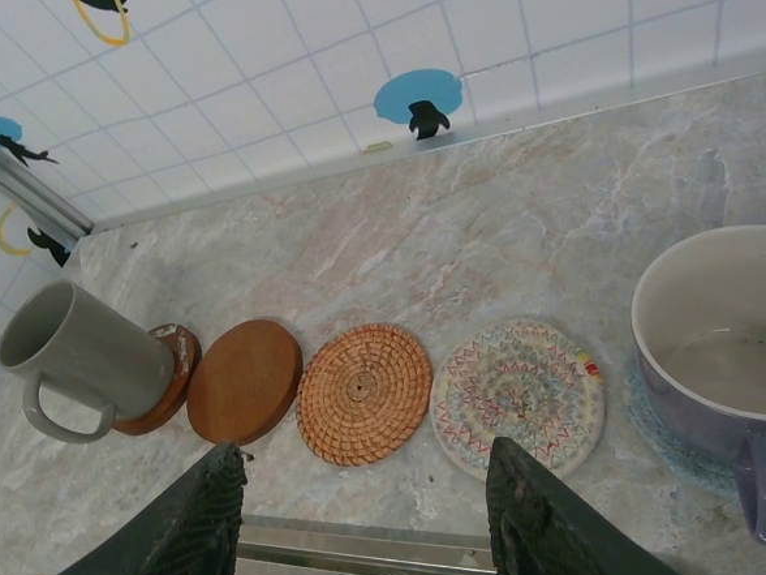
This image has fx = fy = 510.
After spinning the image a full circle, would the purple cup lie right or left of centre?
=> right
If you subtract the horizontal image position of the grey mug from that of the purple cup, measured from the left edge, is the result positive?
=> yes
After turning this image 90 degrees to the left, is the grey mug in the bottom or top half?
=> bottom
